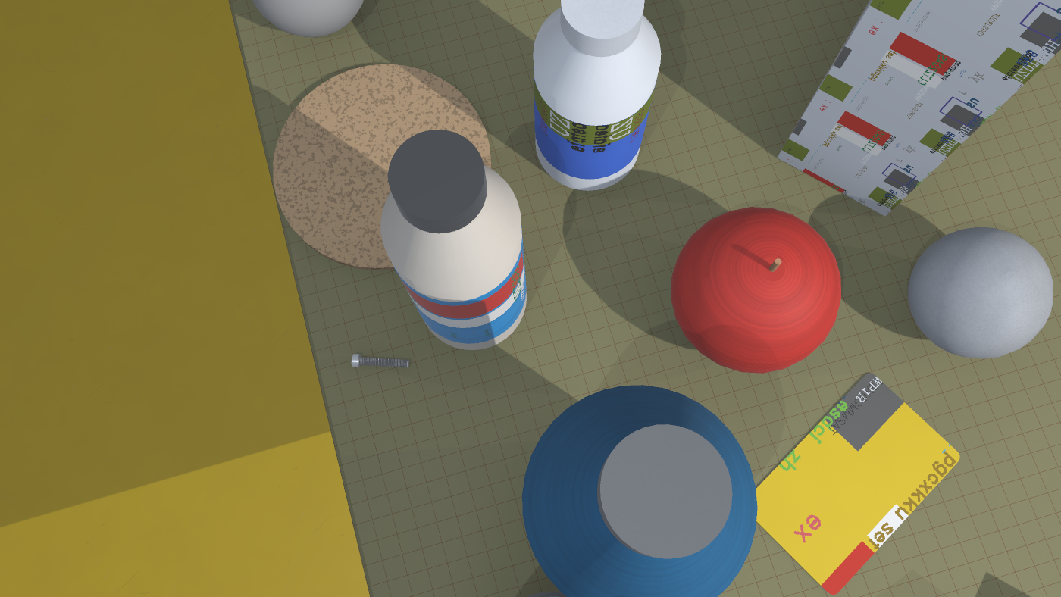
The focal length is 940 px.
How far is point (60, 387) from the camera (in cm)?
110.6
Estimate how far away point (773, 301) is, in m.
0.371
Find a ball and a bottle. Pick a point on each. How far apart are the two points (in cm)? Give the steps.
Ball: at (981, 292), depth: about 38.1 cm
Bottle: at (593, 90), depth: about 36.1 cm
Gap in the image plane: about 17.6 cm
Depth gap = 38.1 - 36.1 = 2.0 cm
Distance = sqrt(gap in the image plane^2 + depth gap^2) = sqrt(17.6^2 + 2.0^2) = 17.7 cm
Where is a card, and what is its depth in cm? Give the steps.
Position in the image: (852, 482)
Edges: (786, 551), (915, 413)
Span in the image = sqrt((915 - 786)^2 + (551 - 413)^2) = 189 px
True span: about 8.5 cm
Distance = focal length * true span / span in the image = 940 * 8.5 / 189 = 42.3 cm
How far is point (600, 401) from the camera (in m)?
0.275
